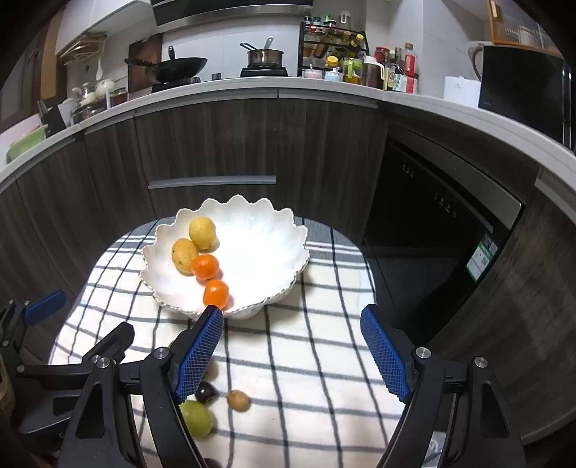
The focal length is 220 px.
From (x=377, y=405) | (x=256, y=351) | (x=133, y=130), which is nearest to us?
(x=377, y=405)

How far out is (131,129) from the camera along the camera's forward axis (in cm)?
64.1

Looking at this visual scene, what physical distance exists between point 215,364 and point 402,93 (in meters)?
0.77

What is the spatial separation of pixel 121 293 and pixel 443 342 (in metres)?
0.68

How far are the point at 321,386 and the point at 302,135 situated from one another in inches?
29.90

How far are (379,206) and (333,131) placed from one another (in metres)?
0.33

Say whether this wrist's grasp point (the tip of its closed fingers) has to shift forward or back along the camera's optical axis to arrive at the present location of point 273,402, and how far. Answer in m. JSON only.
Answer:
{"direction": "forward", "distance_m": 0.092}

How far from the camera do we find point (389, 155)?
2.244 feet

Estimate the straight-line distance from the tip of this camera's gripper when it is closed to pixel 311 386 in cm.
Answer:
17.7

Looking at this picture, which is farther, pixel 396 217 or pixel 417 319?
pixel 396 217

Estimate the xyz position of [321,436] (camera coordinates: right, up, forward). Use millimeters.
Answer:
(35, -217, 186)

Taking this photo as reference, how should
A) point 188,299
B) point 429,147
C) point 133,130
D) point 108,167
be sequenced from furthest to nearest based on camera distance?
point 108,167 → point 133,130 → point 429,147 → point 188,299

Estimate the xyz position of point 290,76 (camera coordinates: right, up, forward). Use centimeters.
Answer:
(-0.5, 96.3, 97.9)

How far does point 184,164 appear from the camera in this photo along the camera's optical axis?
30.71 inches

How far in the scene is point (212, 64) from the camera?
2.951 ft

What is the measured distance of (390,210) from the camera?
71.5cm

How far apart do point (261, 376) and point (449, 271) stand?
0.43 metres

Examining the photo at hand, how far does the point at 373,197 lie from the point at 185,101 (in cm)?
82.6

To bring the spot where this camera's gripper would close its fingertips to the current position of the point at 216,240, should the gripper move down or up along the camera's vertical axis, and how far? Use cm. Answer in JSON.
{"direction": "up", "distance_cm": 5.1}

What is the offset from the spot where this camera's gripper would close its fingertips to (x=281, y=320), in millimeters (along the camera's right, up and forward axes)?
(-16, -71, 187)

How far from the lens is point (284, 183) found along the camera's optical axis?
2.803ft

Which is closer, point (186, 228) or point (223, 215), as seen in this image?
point (186, 228)

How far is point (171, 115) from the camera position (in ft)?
2.10

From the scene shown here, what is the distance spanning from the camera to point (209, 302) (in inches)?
11.39

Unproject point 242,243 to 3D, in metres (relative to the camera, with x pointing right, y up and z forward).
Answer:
(-0.098, 0.009, 0.435)

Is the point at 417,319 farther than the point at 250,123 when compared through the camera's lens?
No

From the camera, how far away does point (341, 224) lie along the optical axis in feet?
3.25
